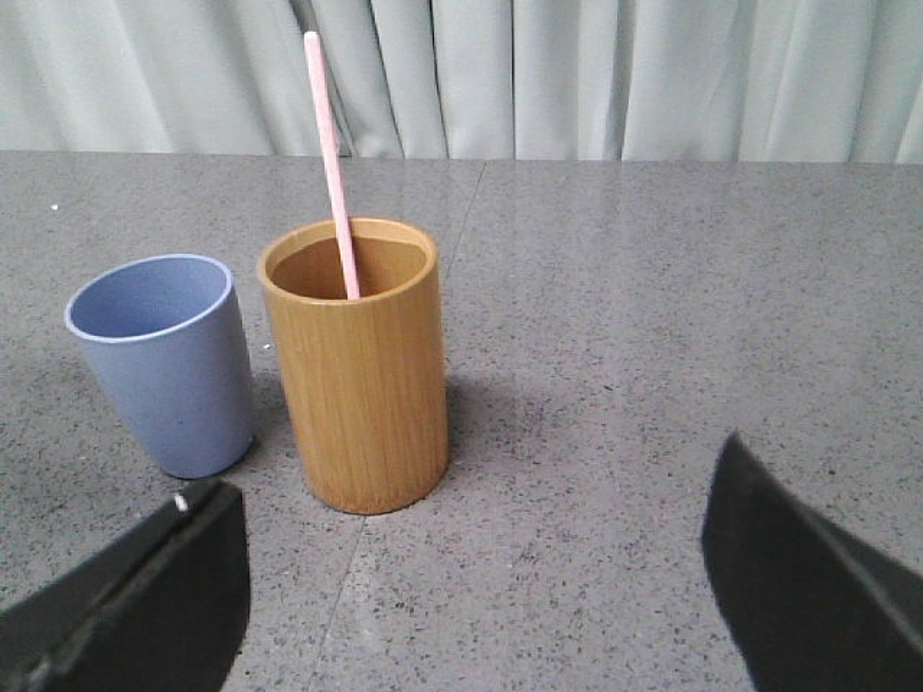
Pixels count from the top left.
Prompt: Does the direction the gripper faces take it within 1 in of the thin pale pink chopstick at x=329, y=165? True or false?
Response: false

Prompt: Does the direction the gripper faces take it within 2 in of the bamboo cylinder at x=364, y=365? True or false?
Response: false

Prompt: How far ahead of the fingertips, along the approach axis, is the bamboo cylinder at x=364, y=365 (inches)? Leave out the unit.
Response: 7.4

Prompt: How deep is the thin pale pink chopstick at x=329, y=165 relative to the fingertips, in the gripper's pointing direction (inches)? Leave out the unit.
Response: 9.8

